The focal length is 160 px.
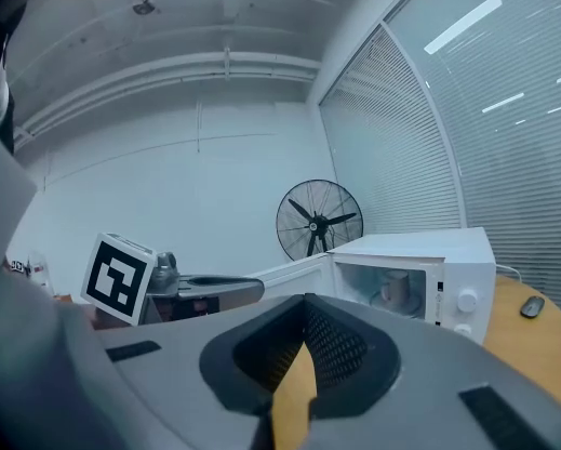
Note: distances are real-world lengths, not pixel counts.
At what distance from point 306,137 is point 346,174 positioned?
0.731 m

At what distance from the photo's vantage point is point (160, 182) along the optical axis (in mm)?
1487

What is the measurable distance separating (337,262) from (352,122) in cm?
126.7

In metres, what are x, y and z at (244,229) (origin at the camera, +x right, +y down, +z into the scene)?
(-0.353, 0.049, 1.619)

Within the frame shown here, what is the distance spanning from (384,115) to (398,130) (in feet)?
0.561

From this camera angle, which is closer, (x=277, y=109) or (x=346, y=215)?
(x=346, y=215)

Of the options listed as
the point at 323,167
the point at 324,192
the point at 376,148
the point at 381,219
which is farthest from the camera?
the point at 323,167

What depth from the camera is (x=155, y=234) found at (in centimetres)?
146.0

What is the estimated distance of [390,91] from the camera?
28.55 inches

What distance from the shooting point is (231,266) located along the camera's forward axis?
5.195ft

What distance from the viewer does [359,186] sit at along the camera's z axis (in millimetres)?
1275

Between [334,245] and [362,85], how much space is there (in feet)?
4.483

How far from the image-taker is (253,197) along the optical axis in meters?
1.646

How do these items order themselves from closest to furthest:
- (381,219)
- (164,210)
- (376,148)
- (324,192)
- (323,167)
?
(376,148)
(381,219)
(324,192)
(164,210)
(323,167)

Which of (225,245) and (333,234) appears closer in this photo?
(333,234)

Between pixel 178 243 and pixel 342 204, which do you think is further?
pixel 178 243

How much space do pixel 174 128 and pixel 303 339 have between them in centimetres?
218.1

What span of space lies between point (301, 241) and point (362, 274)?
0.866m

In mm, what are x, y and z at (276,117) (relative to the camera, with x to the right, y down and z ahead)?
(-81, -1272, 1723)

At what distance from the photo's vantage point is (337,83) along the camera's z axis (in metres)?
1.182

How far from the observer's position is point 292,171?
171.7 centimetres

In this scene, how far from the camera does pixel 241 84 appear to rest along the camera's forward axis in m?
1.663

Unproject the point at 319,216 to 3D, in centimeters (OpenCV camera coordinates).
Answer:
(32.8, -6.7, 135.3)
